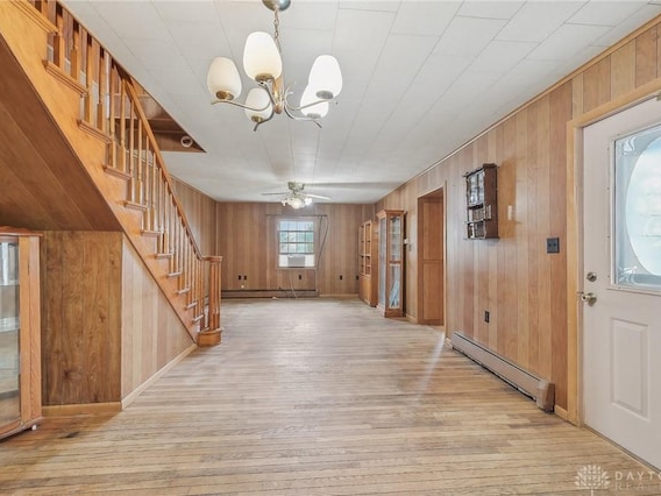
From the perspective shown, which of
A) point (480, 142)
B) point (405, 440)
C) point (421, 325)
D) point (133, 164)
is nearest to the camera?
point (405, 440)

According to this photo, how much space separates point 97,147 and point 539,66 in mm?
2902

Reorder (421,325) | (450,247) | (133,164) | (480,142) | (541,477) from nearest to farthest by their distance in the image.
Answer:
(541,477) → (133,164) → (480,142) → (450,247) → (421,325)

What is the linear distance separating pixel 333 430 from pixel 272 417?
1.50 ft

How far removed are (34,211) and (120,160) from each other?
62 cm

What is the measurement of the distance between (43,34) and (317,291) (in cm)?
719

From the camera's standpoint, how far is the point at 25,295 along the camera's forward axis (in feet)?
6.70

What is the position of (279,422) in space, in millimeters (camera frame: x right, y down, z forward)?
(-349, 1203, 2204)

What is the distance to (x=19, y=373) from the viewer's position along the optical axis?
2.04 m

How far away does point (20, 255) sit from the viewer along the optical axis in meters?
2.02

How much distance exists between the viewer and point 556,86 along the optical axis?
2294mm

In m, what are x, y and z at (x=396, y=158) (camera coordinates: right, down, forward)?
(0.86, -1.16, 4.16)

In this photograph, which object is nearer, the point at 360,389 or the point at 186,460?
the point at 186,460

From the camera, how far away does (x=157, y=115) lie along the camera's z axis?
3.39 metres

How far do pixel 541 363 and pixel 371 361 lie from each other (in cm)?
155

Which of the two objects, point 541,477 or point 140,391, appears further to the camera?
point 140,391

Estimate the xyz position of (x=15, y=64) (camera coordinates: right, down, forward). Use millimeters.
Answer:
(-1366, -795, 1390)

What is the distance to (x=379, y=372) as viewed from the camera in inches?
122

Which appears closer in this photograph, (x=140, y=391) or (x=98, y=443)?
(x=98, y=443)

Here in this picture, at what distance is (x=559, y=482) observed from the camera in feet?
5.40

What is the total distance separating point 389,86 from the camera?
7.57 feet

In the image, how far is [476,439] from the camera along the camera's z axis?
2.01 meters

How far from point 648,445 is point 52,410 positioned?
3764mm
